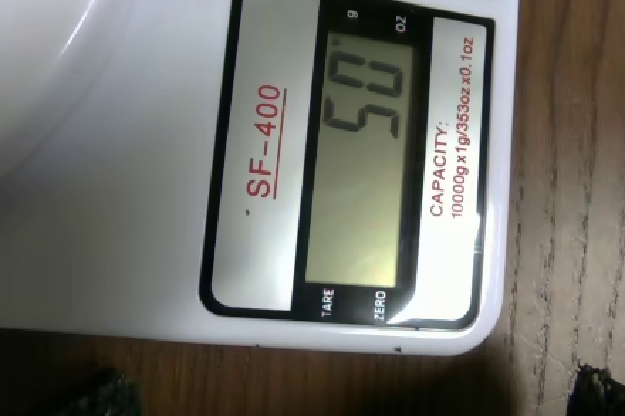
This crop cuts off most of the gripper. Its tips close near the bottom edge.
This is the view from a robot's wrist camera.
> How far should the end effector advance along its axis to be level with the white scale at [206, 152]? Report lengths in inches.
Roughly 0.7 in.
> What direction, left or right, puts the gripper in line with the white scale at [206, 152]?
Left.
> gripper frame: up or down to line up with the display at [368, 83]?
Up.
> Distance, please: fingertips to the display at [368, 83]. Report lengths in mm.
Roughly 66 mm.
